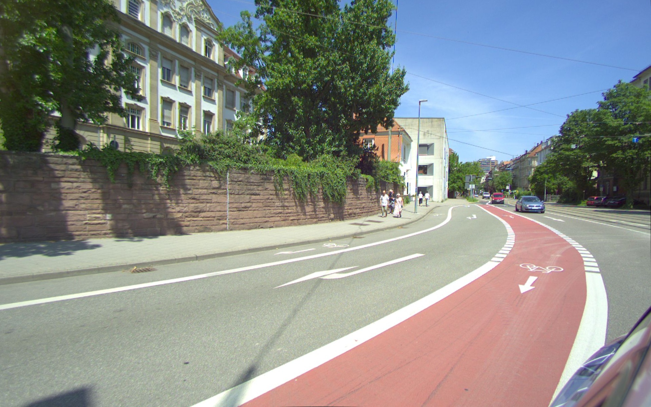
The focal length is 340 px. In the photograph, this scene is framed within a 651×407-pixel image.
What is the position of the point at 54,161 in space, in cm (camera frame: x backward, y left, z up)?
(-931, 739, 100)

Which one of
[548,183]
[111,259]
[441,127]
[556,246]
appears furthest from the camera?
[548,183]

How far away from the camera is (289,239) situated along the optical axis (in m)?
10.8

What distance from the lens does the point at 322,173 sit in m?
16.1

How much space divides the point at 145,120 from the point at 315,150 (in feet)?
61.1

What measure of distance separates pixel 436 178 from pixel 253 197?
48437mm

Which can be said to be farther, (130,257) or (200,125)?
(200,125)

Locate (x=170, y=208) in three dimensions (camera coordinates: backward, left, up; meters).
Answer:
(-11.09, 4.95, -0.29)

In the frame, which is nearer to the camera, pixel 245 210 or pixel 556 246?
pixel 556 246

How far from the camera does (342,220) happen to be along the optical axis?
17531mm

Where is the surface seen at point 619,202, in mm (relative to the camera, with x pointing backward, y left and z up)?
(-43787, -38777, -390)

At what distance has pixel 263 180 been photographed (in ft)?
44.2

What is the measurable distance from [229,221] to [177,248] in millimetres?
3536

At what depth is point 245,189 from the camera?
42.4 ft

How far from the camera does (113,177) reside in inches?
398

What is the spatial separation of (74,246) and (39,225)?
65.3 inches

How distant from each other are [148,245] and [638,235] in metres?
17.5

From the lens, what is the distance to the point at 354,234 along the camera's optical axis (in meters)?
13.4

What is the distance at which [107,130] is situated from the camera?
2770 cm

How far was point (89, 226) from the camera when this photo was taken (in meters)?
9.80

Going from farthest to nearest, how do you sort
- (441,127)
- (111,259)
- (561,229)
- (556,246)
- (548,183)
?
(548,183) → (441,127) → (561,229) → (556,246) → (111,259)

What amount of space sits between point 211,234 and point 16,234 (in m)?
5.00

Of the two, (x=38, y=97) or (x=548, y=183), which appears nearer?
(x=38, y=97)
